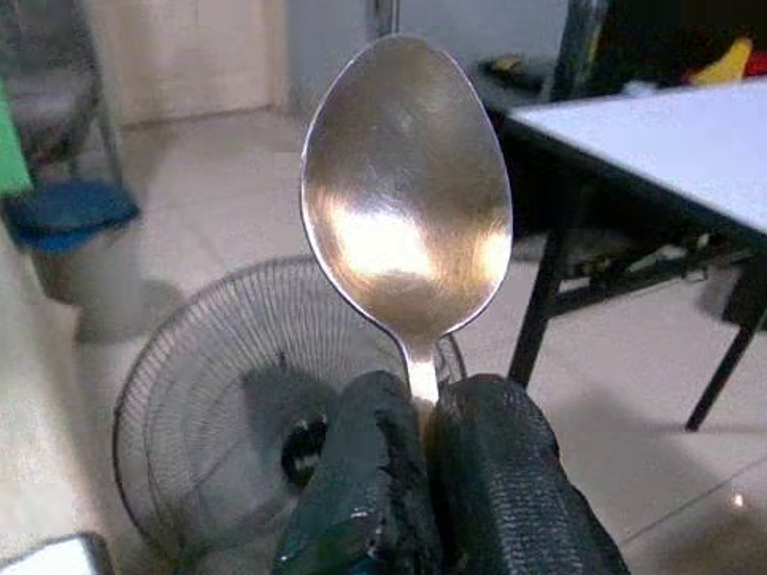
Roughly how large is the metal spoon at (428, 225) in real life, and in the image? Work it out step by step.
True span ≈ 4.9 cm
Edges: (333, 79), (484, 309)
Apparent span = √((484 − 333)² + (309 − 79)²) = 275 px
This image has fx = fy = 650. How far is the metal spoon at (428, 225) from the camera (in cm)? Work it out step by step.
Distance from the camera = focal length × true span / apparent span = 650 × 4.9 / 275 = 11.6 cm
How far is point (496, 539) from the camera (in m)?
0.063
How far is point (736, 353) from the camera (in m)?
1.116
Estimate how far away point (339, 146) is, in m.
0.110
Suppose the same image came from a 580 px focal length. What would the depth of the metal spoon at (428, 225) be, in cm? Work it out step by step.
Distance from the camera = focal length × true span / apparent span = 580 × 4.9 / 275 = 10.3 cm
